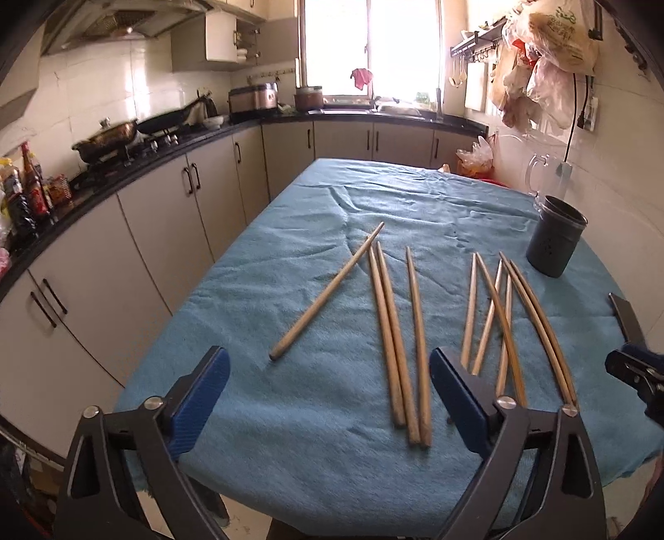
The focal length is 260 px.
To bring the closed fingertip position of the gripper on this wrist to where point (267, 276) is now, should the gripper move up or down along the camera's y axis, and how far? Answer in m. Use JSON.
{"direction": "up", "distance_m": 0.036}

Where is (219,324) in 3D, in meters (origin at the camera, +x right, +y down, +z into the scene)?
(-0.102, 0.044, 0.217)

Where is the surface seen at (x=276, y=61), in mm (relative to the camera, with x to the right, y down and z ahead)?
(-438, -1757, 1499)

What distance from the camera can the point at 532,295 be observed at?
0.788 feet

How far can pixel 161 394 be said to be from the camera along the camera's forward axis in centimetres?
15.7

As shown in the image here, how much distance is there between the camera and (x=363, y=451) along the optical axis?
0.134 meters

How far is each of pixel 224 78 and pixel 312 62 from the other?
0.762 metres

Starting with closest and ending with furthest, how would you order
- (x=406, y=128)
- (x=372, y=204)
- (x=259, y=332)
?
1. (x=259, y=332)
2. (x=372, y=204)
3. (x=406, y=128)

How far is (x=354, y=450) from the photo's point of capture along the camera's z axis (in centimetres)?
13.6

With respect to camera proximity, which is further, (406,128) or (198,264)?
(406,128)

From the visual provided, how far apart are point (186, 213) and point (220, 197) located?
27.1 centimetres

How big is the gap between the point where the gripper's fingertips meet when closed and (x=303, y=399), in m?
0.066

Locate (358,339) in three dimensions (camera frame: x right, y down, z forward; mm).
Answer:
(24, 53, 208)

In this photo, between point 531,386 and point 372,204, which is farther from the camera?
point 372,204

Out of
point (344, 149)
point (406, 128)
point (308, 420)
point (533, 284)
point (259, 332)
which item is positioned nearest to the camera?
point (308, 420)

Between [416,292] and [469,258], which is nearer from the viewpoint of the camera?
[416,292]

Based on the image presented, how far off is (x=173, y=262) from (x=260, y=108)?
3.684 ft

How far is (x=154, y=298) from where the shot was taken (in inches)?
32.48

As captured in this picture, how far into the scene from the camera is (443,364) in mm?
90

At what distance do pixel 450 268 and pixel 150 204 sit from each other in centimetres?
95.3

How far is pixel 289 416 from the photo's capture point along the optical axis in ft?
0.509

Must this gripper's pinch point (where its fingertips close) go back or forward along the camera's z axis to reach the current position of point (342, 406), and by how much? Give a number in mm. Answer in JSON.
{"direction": "forward", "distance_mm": 31}

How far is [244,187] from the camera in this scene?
4.598 feet

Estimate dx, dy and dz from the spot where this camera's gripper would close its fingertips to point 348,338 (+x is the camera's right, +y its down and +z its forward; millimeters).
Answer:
(16, 17, 79)

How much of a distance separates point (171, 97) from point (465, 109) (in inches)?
82.34

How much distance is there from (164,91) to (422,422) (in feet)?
6.316

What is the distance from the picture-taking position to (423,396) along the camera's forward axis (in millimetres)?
160
